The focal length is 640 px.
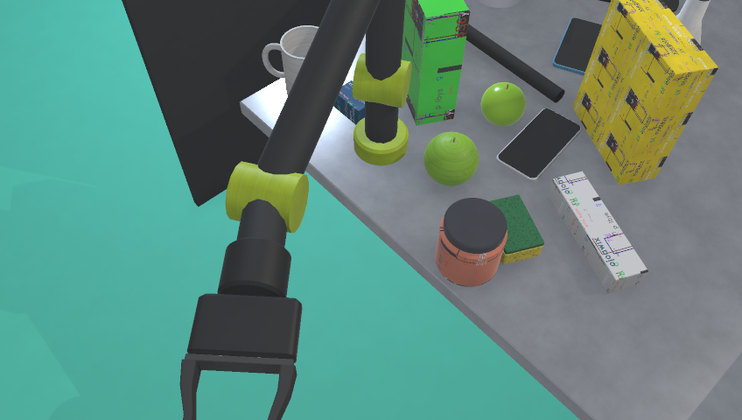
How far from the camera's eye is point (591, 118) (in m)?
1.005

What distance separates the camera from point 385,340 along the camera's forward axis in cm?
149.5

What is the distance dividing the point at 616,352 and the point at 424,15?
1.668 feet

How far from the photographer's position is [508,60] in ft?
3.601

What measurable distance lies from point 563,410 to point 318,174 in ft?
2.695

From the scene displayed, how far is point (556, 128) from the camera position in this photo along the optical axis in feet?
3.355

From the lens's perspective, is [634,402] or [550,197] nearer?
[634,402]

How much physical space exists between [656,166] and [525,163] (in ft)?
0.623

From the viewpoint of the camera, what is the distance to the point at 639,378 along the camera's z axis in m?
0.783

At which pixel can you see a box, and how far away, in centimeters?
[597,233], 86.7 centimeters

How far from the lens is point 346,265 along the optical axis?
5.306 feet

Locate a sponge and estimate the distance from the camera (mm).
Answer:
(519, 231), 872 mm

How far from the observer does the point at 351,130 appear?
1.028m

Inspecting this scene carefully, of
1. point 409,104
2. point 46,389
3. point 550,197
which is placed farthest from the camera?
point 46,389

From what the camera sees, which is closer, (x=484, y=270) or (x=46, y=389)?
(x=484, y=270)

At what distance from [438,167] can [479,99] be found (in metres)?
0.220

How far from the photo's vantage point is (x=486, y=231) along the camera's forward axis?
31.36 inches

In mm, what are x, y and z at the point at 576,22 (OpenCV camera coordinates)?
(381, -349, 1184)

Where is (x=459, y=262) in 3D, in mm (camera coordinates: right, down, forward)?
(113, 67, 811)
